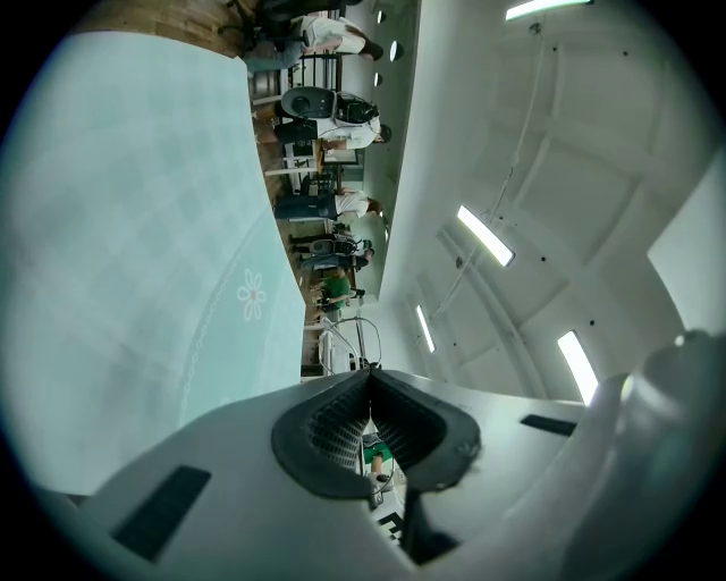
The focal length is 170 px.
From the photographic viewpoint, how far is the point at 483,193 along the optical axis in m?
2.644

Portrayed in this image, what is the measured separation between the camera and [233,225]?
35.9 cm

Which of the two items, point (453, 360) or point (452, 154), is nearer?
point (452, 154)

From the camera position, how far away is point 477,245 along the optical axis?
2.179 metres

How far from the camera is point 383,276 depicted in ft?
15.844

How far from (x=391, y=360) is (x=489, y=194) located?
461.4 centimetres

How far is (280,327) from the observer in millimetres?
653

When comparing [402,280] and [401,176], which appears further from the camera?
[402,280]

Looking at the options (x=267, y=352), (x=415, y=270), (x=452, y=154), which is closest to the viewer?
(x=267, y=352)

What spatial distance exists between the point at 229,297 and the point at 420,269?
4787 millimetres

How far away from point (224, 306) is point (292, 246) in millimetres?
2959

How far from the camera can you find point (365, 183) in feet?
19.415

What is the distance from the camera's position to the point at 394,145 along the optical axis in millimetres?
4741

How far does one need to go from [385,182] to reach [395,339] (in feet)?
18.453

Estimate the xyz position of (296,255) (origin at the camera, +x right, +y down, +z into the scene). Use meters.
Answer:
(-1.341, -0.625, 3.175)

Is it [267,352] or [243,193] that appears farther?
[267,352]

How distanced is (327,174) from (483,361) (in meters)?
6.337

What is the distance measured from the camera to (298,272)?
3.304 metres

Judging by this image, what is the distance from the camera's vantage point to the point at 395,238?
393.3cm

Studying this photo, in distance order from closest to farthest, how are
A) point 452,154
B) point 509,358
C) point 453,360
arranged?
point 509,358 → point 452,154 → point 453,360

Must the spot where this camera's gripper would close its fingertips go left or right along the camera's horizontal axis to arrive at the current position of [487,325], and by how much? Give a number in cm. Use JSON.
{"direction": "right", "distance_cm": 234.8}

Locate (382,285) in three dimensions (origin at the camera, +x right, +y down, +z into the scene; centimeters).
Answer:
(51.7, -7.7, 511.9)

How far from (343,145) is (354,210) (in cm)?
90.8

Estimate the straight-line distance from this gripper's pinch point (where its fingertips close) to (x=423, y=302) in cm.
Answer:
506.7

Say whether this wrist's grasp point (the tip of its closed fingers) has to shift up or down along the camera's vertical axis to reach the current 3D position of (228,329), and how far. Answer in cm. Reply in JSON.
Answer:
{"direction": "down", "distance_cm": 4.4}

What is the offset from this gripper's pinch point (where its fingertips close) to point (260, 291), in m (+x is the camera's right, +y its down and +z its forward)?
(-0.351, -0.043, 0.398)

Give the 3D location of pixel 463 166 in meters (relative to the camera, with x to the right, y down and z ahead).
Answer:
(1.921, -2.399, 2.689)
